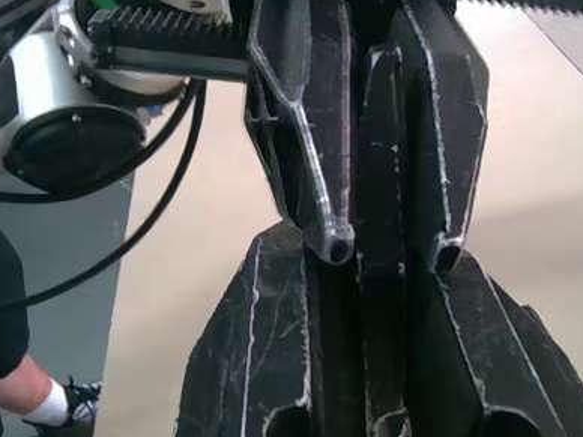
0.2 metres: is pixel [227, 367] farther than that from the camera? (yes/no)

no

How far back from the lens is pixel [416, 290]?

~7.3 centimetres

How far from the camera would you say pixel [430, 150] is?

~7.9 centimetres

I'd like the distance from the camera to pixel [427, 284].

~7.1 centimetres

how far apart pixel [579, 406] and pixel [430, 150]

~3.5 centimetres

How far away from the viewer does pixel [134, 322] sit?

~40.6 centimetres

